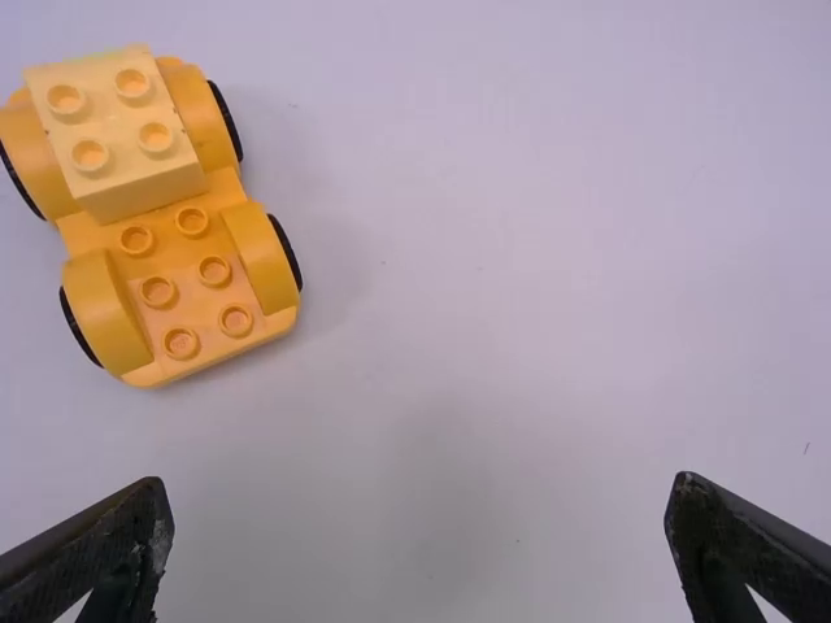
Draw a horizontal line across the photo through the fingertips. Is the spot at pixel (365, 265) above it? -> yes
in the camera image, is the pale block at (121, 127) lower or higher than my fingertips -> higher
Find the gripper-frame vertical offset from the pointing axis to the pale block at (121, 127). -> 0.060 meters up
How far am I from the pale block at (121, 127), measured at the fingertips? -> roughly 0.120 meters
